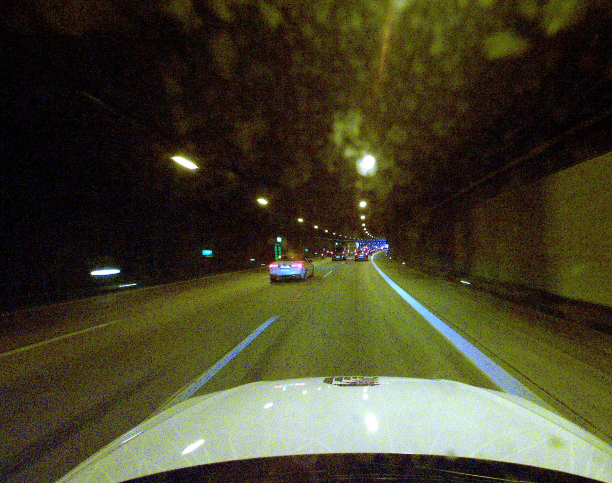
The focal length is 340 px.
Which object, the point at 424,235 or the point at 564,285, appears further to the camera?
the point at 424,235

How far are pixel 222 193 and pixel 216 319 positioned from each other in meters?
16.9

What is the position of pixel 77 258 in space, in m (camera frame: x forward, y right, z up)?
(14.21, -8.70, -0.68)

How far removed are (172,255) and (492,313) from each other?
1804 centimetres

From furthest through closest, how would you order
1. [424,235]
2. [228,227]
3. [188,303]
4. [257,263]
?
[257,263]
[228,227]
[424,235]
[188,303]

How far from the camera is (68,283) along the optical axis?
1376cm

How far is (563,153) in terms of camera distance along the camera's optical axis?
7.77 meters

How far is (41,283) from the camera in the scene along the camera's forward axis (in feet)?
41.6

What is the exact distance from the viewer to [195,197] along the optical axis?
20.9 m

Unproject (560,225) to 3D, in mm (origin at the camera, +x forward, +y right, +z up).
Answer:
(8003, 6582, 425)

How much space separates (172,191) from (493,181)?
1738cm

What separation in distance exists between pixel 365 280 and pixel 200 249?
12641 mm

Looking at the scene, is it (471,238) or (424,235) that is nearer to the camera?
(471,238)

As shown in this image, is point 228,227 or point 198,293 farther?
point 228,227

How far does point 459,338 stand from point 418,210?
919 inches

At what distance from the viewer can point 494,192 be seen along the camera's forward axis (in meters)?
12.0

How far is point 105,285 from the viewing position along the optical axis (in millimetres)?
15575

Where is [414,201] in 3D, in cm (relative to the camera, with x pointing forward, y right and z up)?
(2622, 880, 314)

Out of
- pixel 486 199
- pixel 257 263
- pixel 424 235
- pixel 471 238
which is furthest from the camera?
pixel 257 263

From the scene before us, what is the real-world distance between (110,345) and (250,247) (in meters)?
28.8

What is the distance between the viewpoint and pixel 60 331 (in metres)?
7.25

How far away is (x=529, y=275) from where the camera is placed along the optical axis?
9583 millimetres

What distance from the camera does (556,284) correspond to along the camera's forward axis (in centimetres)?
824
